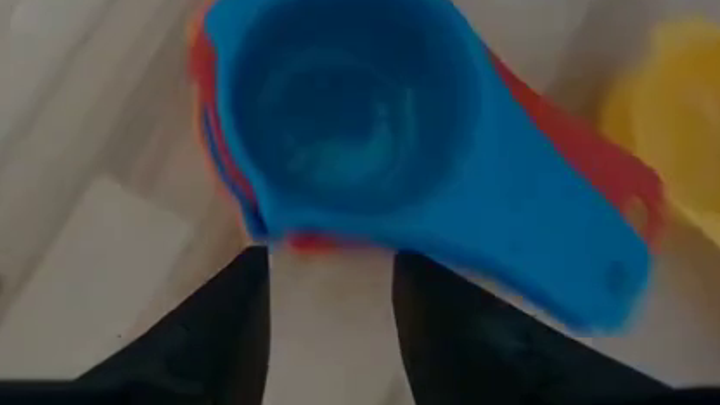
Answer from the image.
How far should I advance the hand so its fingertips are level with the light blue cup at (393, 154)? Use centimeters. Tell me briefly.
The light blue cup at (393, 154): 6 cm.
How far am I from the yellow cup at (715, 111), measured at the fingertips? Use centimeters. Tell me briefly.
Around 18 cm to the yellow cup at (715, 111).
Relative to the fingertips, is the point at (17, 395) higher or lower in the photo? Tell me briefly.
In the photo, the point at (17, 395) appears lower than the fingertips.
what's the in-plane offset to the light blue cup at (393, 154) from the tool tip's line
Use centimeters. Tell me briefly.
2 cm to the right and 1 cm up, then it's aligned.
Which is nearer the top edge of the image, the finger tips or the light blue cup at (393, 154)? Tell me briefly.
The light blue cup at (393, 154) is closer to the top edge than the finger tips.
